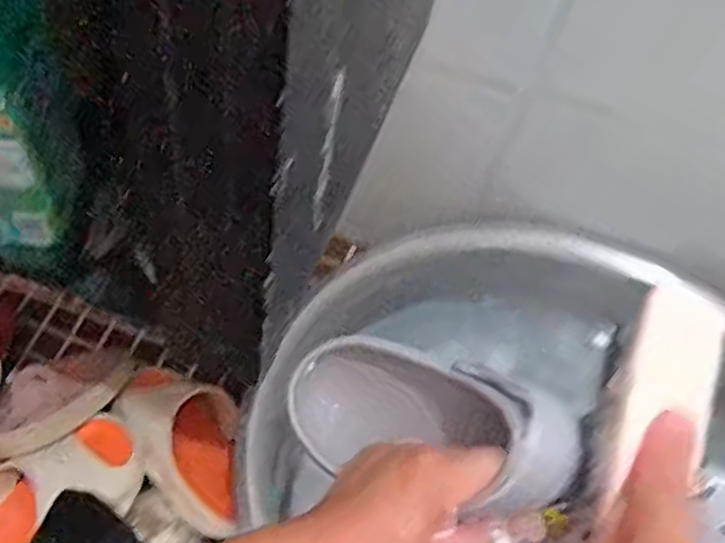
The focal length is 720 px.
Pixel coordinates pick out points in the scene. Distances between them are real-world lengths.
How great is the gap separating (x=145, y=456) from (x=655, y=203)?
0.636m

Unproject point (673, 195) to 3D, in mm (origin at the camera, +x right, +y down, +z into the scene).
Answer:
(325, -69, 923)

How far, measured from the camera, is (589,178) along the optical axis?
927mm

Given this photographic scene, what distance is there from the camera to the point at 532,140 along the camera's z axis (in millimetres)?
903

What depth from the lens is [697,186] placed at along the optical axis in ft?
2.992

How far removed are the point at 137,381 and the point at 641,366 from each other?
2.082 ft

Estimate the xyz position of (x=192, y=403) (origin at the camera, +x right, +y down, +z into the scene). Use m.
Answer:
(-0.184, 0.142, 0.746)

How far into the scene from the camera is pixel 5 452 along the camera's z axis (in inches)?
26.79

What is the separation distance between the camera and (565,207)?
0.938 m

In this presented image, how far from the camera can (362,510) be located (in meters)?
0.322

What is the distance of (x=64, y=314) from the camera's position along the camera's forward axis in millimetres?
956

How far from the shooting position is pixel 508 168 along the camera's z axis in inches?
36.11

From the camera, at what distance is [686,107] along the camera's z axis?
34.83 inches

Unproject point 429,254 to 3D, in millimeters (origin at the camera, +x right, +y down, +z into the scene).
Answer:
(69, -12, 928)

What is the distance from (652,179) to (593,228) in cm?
7.4
